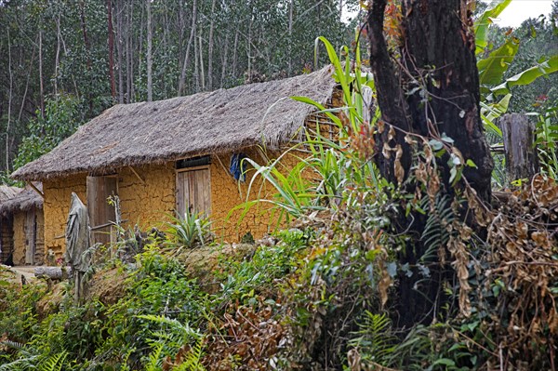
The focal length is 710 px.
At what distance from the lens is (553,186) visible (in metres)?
3.29

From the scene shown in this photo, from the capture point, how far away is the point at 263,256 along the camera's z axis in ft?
15.6

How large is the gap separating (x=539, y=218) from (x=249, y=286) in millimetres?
1982

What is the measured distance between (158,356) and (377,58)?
7.24 feet

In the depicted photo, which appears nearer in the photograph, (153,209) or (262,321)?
(262,321)

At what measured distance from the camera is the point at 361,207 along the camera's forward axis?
3447 millimetres

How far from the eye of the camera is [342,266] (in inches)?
131

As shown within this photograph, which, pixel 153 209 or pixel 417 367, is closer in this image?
pixel 417 367

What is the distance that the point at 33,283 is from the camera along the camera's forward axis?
7188mm

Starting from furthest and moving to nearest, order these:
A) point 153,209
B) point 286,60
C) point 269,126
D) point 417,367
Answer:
1. point 286,60
2. point 153,209
3. point 269,126
4. point 417,367

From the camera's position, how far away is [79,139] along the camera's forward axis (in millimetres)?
14977

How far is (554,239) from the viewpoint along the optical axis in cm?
315

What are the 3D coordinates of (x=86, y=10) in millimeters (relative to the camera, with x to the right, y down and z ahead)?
(-7720, -6994, 28375)

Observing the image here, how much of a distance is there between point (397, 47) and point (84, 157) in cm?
1078

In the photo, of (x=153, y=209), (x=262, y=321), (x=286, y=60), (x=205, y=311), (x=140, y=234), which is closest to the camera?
(x=262, y=321)

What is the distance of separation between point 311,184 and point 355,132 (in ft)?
4.08

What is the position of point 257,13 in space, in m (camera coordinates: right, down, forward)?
(-0.85, -6.70, 27.64)

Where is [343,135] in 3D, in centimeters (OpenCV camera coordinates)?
(38, -30, 421)

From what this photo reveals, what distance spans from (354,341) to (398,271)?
38 cm

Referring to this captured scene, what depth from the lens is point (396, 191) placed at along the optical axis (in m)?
3.28

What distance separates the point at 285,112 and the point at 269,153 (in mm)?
678

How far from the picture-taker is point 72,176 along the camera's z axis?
13.9 meters

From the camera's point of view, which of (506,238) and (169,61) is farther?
(169,61)
